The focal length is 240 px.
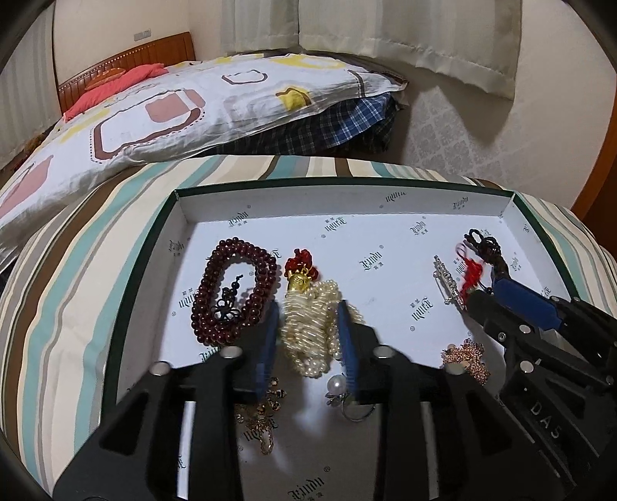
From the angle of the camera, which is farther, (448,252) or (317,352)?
(448,252)

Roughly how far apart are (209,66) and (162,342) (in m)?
1.23

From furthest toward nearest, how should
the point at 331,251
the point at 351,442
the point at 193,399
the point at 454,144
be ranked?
the point at 454,144 > the point at 331,251 > the point at 351,442 > the point at 193,399

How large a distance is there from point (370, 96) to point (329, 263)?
0.65 meters

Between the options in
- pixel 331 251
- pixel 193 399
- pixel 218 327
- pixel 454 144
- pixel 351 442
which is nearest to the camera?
pixel 193 399

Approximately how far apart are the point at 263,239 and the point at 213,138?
1.093ft

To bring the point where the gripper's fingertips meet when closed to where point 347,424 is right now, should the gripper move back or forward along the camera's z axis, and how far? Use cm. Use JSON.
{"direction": "back", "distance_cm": 3.7}

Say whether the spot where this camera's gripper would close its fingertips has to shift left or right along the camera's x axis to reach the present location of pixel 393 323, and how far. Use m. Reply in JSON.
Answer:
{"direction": "right", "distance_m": 0.051}

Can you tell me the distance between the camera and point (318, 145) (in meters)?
0.61

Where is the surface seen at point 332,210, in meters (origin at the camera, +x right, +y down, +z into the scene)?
(0.019, -0.030, 0.186)

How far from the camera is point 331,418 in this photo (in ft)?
0.32

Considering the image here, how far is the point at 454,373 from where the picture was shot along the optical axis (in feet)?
0.20

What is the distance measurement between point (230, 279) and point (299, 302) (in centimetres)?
5.3

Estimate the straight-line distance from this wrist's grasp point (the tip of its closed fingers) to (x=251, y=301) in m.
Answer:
0.03

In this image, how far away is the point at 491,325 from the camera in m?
0.09

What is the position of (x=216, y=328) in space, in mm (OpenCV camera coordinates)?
(-51, 44, 119)

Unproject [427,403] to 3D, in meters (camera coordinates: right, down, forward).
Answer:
(0.042, 0.054, 0.062)

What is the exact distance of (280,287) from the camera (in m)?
0.15

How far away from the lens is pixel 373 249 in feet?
0.55

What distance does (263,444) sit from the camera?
8.5 centimetres

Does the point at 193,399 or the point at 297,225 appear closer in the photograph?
the point at 193,399

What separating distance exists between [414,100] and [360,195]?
0.75 meters

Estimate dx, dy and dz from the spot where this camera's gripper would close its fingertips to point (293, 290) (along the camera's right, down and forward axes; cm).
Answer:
(-0.8, -1.1, 0.6)

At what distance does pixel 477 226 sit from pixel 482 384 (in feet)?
0.49

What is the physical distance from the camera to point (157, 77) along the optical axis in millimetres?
977

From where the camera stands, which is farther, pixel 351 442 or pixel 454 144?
pixel 454 144

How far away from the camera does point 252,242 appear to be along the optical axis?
170 mm
